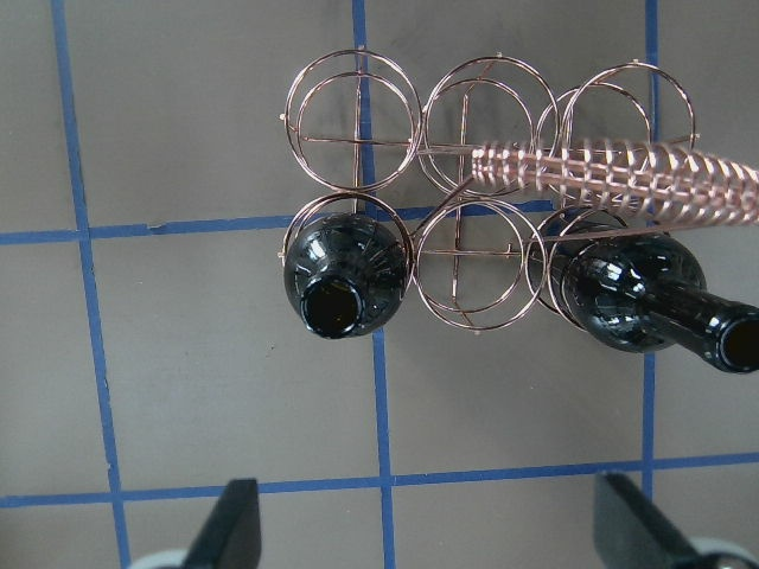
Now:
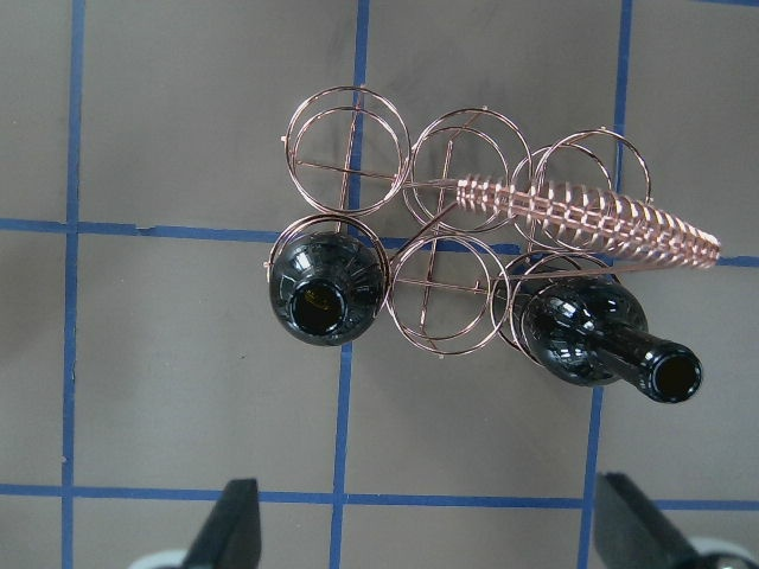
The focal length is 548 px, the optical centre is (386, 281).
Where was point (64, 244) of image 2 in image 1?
[78, 252]
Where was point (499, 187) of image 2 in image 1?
[523, 154]
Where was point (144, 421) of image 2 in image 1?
[181, 422]
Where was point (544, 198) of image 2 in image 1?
[579, 161]
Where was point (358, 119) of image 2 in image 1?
[363, 83]
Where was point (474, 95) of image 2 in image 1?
[487, 40]
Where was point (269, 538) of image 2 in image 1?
[321, 526]
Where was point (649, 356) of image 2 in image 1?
[714, 322]
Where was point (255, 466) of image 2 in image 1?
[297, 456]
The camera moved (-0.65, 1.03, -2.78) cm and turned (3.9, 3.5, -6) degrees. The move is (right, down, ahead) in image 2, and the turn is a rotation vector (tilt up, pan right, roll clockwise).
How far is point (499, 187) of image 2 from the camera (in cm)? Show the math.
In image 1: (523, 154)
Lens distortion: small
Corrected for the turn = (523, 154) rotated by (-3.9, -3.5, 6) degrees = (497, 207)
Shift in y = 207 − 187 = 20 px
Pixels from centre = 207 − 281 = -74 px
Depth = (focal length × move down − pixels from centre × move ahead) / shift = (548 × 1.03 − (-74) × (-2.78)) / 20 = (564.44 − 205.72) / 20 = 358.72 / 20 = 17.9 cm
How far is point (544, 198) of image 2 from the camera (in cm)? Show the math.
In image 1: (579, 161)
Lens distortion: small
Corrected for the turn = (579, 161) rotated by (-3.9, -3.5, 6) degrees = (549, 220)
Shift in y = 220 − 198 = 22 px
Pixels from centre = 220 − 281 = -61 px
Depth = (focal length × move down − pixels from centre × move ahead) / shift = (548 × 1.03 − (-61) × (-2.78)) / 22 = (564.44 − 169.58) / 22 = 394.86 / 22 = 17.9 cm
